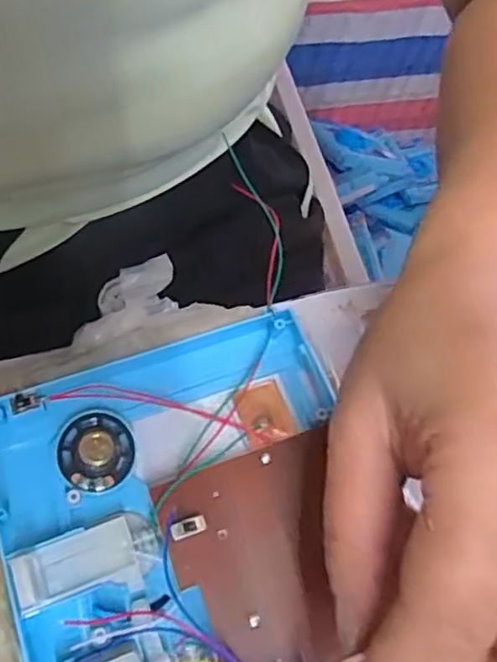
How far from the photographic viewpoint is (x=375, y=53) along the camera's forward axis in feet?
3.305

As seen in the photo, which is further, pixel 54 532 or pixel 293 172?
pixel 293 172

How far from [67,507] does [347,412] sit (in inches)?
4.41

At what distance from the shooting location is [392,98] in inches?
43.11

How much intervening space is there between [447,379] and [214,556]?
113 millimetres

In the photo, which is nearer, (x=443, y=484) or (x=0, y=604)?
(x=443, y=484)

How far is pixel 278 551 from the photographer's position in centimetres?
23.7

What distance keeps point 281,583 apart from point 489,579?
0.100m

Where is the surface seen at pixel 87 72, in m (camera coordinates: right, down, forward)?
(-0.056, -0.090, 0.211)

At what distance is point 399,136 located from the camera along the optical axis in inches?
47.54

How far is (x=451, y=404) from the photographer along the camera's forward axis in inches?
6.28

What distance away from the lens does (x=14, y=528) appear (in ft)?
0.743

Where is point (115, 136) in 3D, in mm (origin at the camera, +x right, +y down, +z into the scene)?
(-54, -78, 248)

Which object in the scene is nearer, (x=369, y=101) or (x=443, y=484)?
(x=443, y=484)

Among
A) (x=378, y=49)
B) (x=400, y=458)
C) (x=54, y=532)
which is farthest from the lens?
(x=378, y=49)

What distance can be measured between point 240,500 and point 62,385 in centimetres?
8.0

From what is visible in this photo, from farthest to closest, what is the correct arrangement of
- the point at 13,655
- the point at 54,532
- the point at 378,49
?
the point at 378,49
the point at 54,532
the point at 13,655

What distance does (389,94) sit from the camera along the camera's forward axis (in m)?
1.087

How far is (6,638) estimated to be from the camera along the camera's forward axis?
21.0 cm

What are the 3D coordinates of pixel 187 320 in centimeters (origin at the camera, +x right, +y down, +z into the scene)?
(-2.7, -0.5, 27.5)

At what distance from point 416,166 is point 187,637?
101.1cm

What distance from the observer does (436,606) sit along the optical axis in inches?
5.91

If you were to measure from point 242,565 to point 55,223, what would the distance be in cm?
20.5
